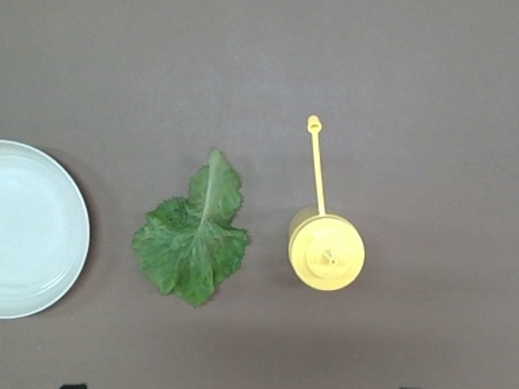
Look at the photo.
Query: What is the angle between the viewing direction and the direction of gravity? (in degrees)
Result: 3
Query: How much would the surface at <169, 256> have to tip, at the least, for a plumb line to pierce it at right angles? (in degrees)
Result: 10
